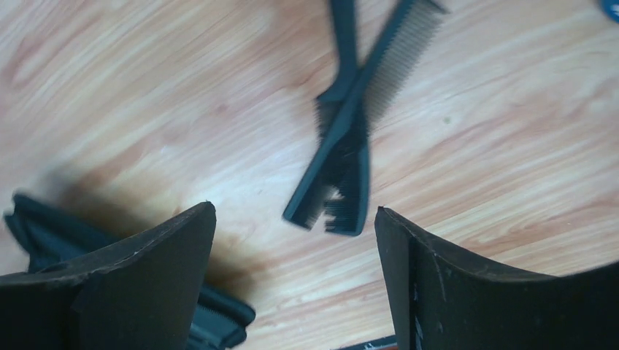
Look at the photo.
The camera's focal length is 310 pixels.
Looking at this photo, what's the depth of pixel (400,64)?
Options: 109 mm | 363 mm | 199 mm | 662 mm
199 mm
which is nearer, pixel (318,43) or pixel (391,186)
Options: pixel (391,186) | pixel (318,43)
pixel (318,43)
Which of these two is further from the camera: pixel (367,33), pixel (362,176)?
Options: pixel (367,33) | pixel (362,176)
pixel (362,176)
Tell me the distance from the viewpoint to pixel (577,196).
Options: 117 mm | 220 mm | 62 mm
220 mm
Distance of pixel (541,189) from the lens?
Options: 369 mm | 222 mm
222 mm
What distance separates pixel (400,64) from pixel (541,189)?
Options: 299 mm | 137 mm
137 mm
